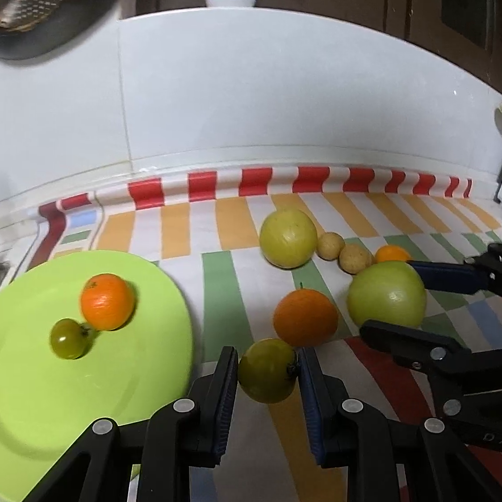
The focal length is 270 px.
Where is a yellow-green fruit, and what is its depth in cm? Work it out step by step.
Position in the image: (289, 238)
Opposite edges: (274, 211), (301, 265)
Span in pixels = √((301 - 274)² + (265 - 211)²) = 60 px
Real span ≈ 5.0 cm
Distance from the camera = focal length × real span / span in pixels = 270 × 5.0 / 60 = 22.5 cm
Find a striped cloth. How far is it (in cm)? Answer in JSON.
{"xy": [226, 232], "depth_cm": 27.6}
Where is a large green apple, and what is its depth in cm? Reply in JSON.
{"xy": [387, 296], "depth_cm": 13.7}
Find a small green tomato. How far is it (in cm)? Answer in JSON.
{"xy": [70, 339], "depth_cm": 14.3}
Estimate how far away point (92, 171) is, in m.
0.274
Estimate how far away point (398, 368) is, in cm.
16.9
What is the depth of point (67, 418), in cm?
12.1
